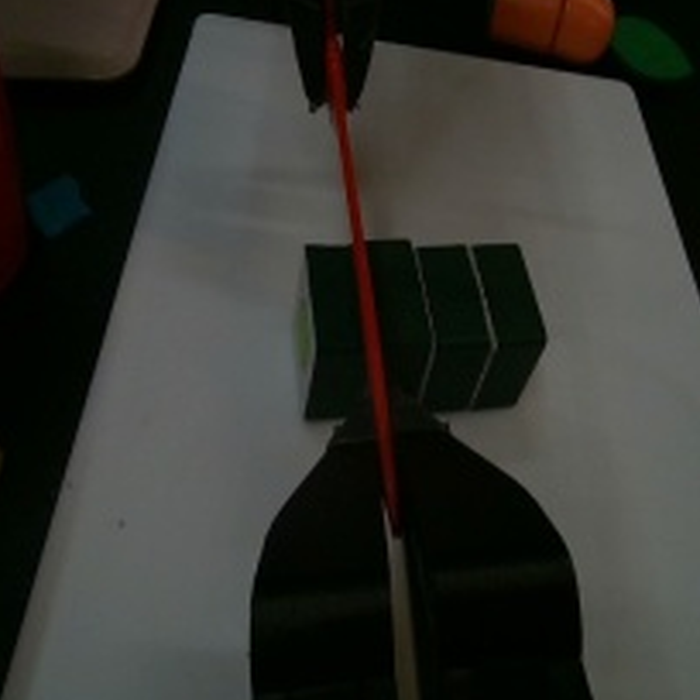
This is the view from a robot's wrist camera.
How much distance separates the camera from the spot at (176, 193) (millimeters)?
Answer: 232 mm
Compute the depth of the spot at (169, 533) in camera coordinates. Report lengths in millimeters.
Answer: 172 mm
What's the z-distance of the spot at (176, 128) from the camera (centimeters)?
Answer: 24.8 cm
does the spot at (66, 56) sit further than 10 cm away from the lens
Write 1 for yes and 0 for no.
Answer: 1
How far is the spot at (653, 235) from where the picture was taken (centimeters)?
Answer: 24.7 cm
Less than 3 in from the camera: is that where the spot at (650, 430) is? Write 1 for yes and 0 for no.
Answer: 0
